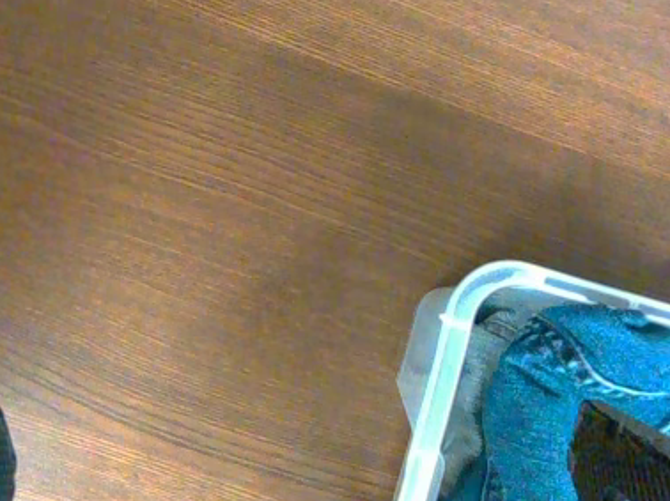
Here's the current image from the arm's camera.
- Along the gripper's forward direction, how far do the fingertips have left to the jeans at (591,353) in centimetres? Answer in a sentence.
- The gripper's remaining advance to be level with the jeans at (591,353) is 12.5 centimeters.
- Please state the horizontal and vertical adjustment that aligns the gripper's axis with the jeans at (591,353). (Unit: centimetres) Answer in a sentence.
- To center the jeans at (591,353) on the tool axis, the gripper moves 12.6 centimeters to the right and 8.1 centimeters down.
